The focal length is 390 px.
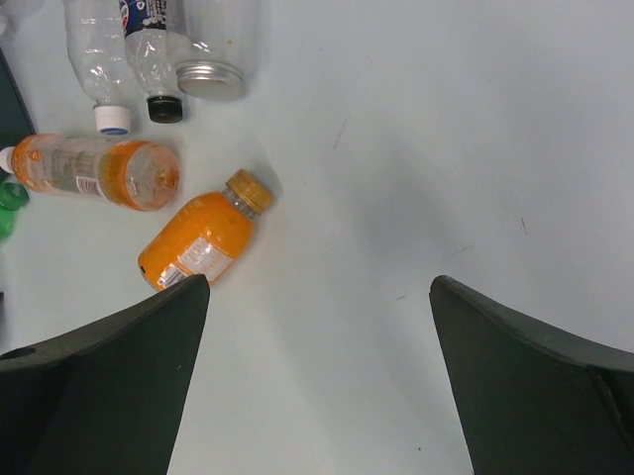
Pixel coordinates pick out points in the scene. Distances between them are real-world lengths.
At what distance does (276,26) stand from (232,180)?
0.14m

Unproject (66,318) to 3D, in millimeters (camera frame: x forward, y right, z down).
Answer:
(451, -300, 92)

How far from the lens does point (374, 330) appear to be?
0.31m

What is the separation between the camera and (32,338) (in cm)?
47.8

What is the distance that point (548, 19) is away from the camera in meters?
0.26

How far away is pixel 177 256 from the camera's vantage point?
0.30 m

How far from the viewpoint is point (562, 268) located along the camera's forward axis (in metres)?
0.26

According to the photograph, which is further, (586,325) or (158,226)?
(158,226)

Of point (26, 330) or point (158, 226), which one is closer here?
point (158, 226)

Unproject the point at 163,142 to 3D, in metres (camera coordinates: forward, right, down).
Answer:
(0.389, -0.159, -0.099)

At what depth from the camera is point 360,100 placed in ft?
1.02

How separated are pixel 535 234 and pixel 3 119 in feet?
1.80

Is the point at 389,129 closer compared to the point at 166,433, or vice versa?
the point at 166,433

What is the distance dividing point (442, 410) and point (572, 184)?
7.39 inches

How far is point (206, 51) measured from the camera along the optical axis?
0.989 ft

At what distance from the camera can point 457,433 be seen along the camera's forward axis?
0.29 meters

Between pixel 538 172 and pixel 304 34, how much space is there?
21.8 centimetres

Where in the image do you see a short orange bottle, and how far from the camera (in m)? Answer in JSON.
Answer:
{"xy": [198, 241], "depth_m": 0.300}
